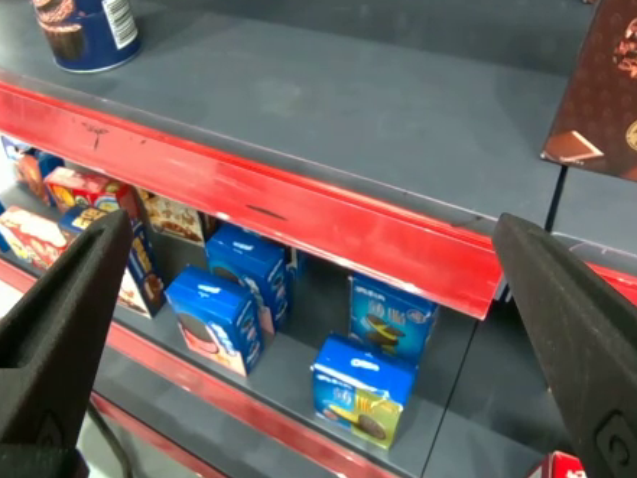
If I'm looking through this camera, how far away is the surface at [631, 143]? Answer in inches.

8.9 in

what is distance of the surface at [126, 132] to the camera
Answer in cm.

29.7 cm

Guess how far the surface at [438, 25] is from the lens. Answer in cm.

37.1 cm

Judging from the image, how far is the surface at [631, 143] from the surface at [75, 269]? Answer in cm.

24.1 cm

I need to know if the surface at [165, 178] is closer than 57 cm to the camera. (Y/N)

Y

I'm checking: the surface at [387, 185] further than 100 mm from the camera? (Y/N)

Y

